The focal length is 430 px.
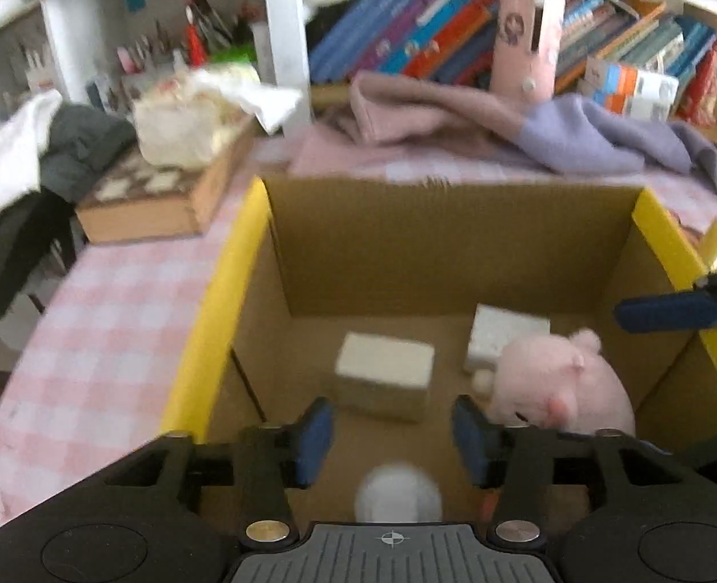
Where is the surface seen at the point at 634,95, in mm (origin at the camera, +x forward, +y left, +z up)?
(458, -377, 279)

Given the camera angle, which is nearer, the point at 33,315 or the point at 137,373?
the point at 137,373

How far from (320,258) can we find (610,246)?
18.6cm

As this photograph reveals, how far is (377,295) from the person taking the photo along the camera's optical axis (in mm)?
286

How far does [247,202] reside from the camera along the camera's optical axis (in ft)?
0.695

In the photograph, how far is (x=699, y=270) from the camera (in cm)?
16.1

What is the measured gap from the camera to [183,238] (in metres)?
0.389

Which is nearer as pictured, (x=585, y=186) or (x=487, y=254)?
(x=585, y=186)

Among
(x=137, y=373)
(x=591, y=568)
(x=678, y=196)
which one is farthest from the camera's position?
(x=678, y=196)

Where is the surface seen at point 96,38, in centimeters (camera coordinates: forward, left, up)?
(56.9, 48.9, 46.0)

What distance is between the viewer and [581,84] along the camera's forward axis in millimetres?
491

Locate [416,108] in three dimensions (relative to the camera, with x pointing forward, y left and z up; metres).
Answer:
(0.432, -0.060, 0.199)

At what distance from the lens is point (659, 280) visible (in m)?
0.196

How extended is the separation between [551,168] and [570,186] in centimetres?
25.1

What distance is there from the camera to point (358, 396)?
9.37 inches

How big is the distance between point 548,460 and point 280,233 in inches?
8.18

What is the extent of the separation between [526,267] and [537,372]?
0.129 meters

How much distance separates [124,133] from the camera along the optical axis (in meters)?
0.501

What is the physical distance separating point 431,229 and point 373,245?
0.036 metres

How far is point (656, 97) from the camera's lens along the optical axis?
1.498ft

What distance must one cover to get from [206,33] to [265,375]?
62.3 cm

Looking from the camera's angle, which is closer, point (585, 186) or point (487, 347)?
point (585, 186)

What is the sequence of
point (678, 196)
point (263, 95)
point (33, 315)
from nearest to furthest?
point (263, 95) < point (678, 196) < point (33, 315)
